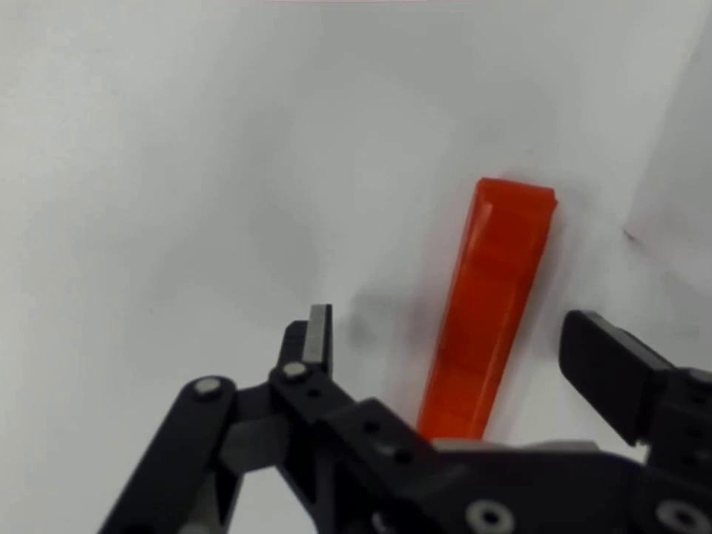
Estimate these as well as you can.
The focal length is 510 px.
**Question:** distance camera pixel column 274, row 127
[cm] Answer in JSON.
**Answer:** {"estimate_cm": 15.3}

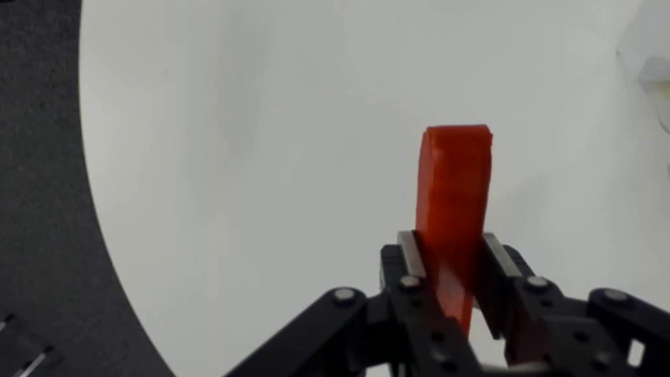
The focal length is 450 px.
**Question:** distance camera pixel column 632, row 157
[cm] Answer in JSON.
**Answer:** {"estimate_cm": 24.9}

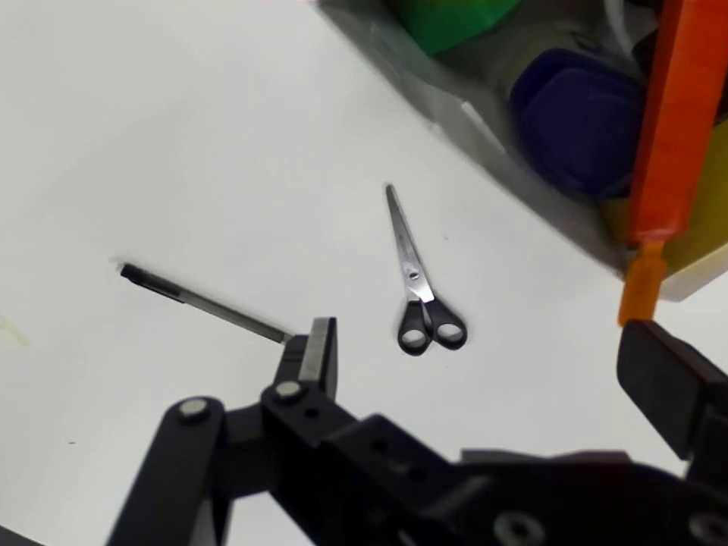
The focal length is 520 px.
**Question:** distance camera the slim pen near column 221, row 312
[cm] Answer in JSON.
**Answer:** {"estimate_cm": 37.5}

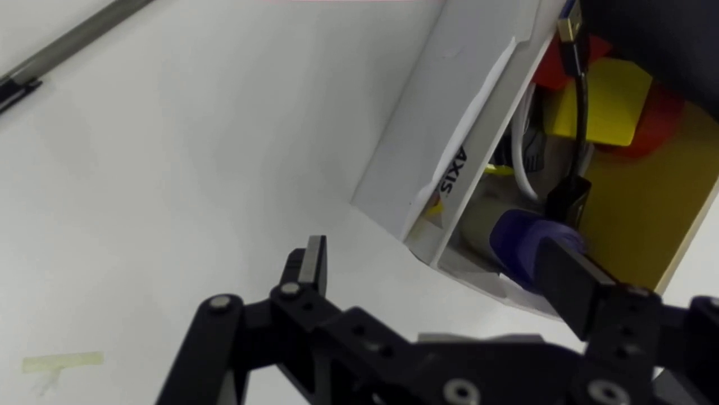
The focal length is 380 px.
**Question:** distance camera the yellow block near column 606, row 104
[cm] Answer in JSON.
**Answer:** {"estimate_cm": 23.3}

